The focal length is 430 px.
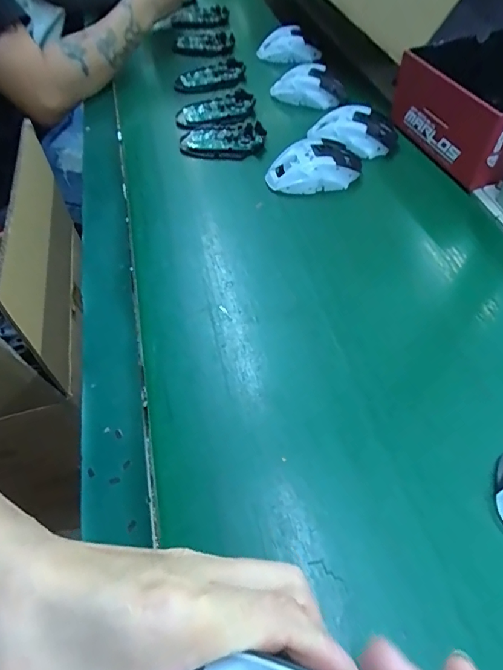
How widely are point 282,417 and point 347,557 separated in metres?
0.109

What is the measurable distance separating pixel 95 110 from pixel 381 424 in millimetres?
613

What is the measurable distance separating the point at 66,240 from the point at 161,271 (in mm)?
221

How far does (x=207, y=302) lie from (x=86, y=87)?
0.484 metres

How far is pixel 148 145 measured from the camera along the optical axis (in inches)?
24.08

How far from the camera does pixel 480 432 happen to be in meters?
0.361

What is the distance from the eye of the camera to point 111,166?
1.853ft

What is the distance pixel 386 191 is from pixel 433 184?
0.059 meters

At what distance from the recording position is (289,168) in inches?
20.17

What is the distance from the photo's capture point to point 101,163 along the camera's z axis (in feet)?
1.875

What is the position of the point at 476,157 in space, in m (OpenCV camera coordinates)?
(0.248, -0.196, 0.477)

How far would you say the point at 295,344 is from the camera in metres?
0.391

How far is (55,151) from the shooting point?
87.1 cm

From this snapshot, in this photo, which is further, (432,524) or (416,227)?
(416,227)

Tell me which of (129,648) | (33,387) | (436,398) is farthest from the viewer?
(33,387)

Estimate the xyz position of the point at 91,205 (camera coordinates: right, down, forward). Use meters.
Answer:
(-0.191, -0.155, 0.517)

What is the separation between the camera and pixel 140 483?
1.085 feet

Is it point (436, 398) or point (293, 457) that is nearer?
point (293, 457)

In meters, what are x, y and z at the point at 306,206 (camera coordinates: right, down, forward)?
(0.065, -0.154, 0.516)

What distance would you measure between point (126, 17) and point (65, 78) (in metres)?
0.135

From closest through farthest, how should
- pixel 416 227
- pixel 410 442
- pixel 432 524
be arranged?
pixel 432 524, pixel 410 442, pixel 416 227

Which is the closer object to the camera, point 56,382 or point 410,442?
point 410,442

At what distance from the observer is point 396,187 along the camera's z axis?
0.557m
